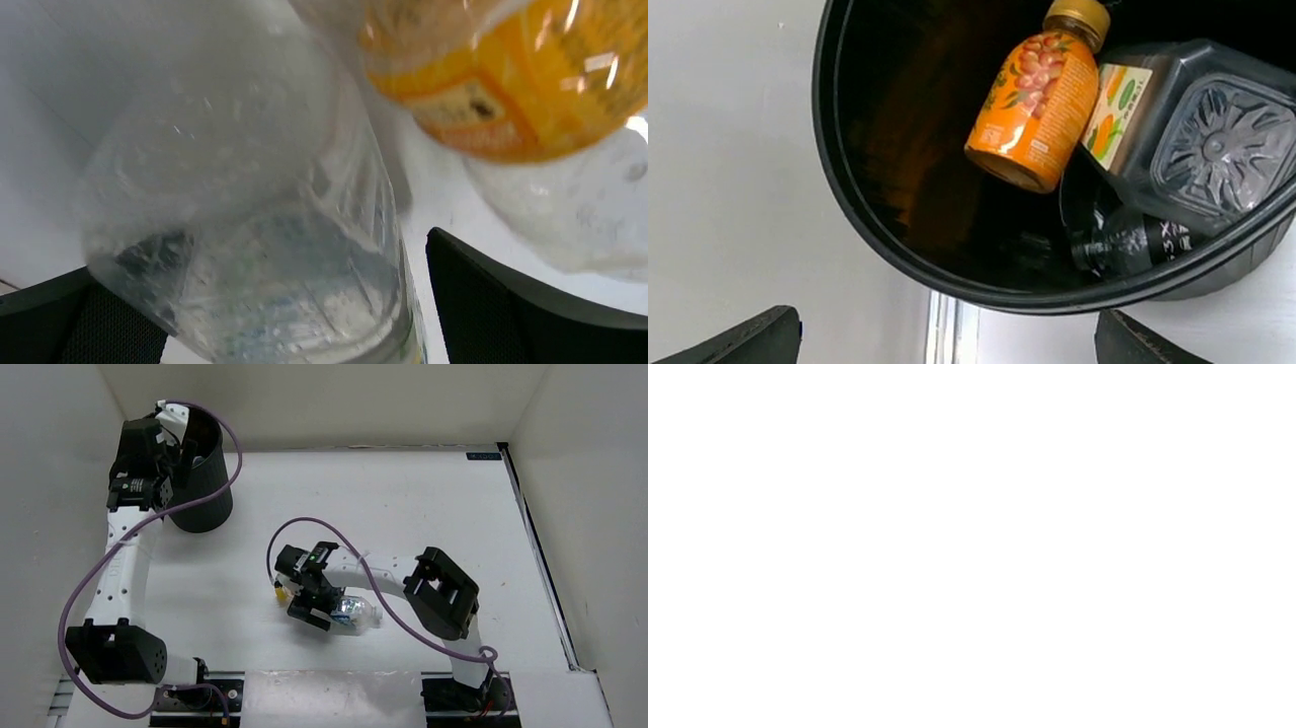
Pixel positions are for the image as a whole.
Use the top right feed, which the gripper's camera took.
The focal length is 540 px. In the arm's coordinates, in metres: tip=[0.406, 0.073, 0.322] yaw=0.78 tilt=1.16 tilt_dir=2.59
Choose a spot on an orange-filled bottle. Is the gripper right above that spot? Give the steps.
Orange-filled bottle: pixel (1036, 98)
Where the gripper would land: (1147, 357)
Offset right in the picture ≈ -0.023 m
Offset up in the picture ≈ 0.143 m
Picture right, in the arm's axes = (cos(yaw), sin(yaw)) = (cos(0.78), sin(0.78)) = (0.711, 0.703)
Picture up, in the arm's axes = (-sin(yaw), cos(yaw)) = (-0.703, 0.711)
Move = offset right × picture right + offset up × picture up = -0.023 × (0.711, 0.703) + 0.143 × (-0.703, 0.711) = (-0.117, 0.086) m
New position = tip + move = (0.406, 0.073) + (-0.117, 0.086) = (0.289, 0.159) m
Distance to move = √((-0.117)² + 0.086²) = 0.145 m
Lined up (within 0.02 m)? 0.145 ≥ 0.02, so no
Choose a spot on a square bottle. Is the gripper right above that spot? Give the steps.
Square bottle: pixel (1220, 133)
Where the gripper would land: (1147, 357)
Offset right in the picture ≈ 0.072 m
Offset up in the picture ≈ 0.091 m
Picture right, in the arm's axes = (cos(yaw), sin(yaw)) = (cos(0.78), sin(0.78)) = (0.711, 0.703)
Picture up, in the arm's axes = (-sin(yaw), cos(yaw)) = (-0.703, 0.711)
Move = offset right × picture right + offset up × picture up = 0.072 × (0.711, 0.703) + 0.091 × (-0.703, 0.711) = (-0.013, 0.115) m
New position = tip + move = (0.406, 0.073) + (-0.013, 0.115) = (0.393, 0.188) m
Distance to move = √((-0.013)² + 0.115²) = 0.116 m
Lined up (within 0.02 m)? 0.116 ≥ 0.02, so no
